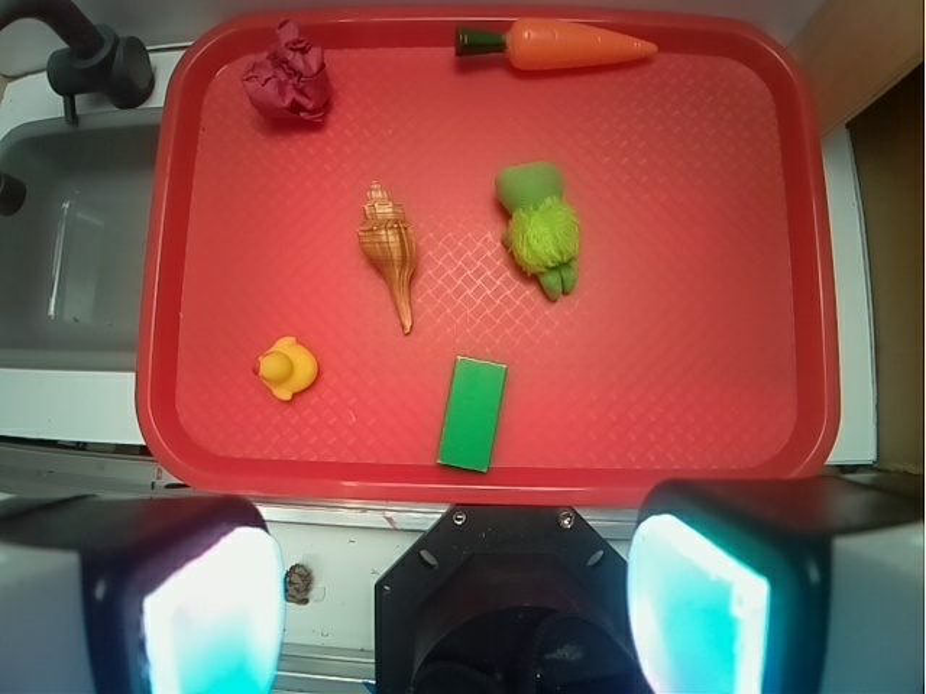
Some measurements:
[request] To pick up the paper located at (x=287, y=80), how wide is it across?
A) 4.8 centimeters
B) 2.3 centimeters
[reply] A
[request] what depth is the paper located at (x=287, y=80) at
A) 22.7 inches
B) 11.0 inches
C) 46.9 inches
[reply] B
